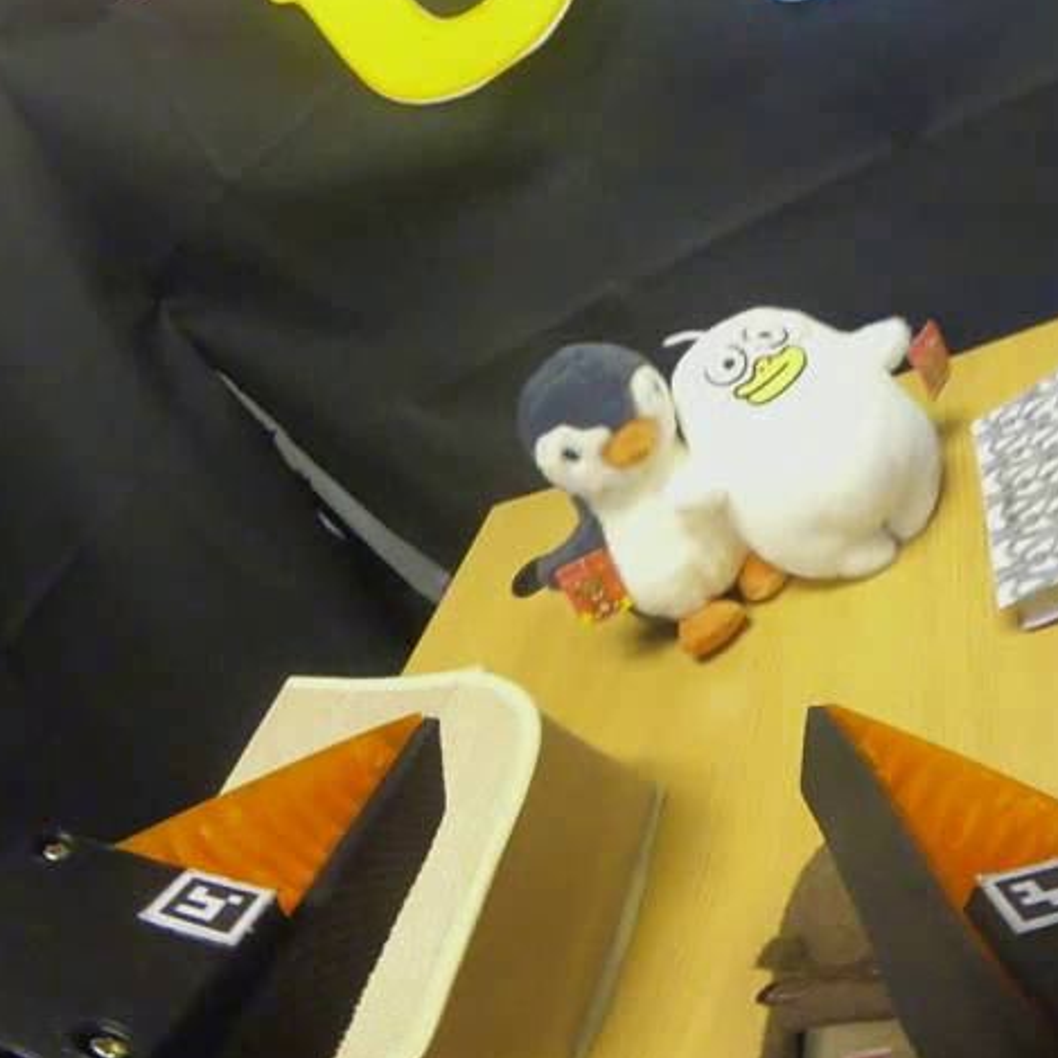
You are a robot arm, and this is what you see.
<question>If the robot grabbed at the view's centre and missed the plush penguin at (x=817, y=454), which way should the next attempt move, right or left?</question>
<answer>Right.</answer>
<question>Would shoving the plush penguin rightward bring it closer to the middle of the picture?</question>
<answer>No.</answer>
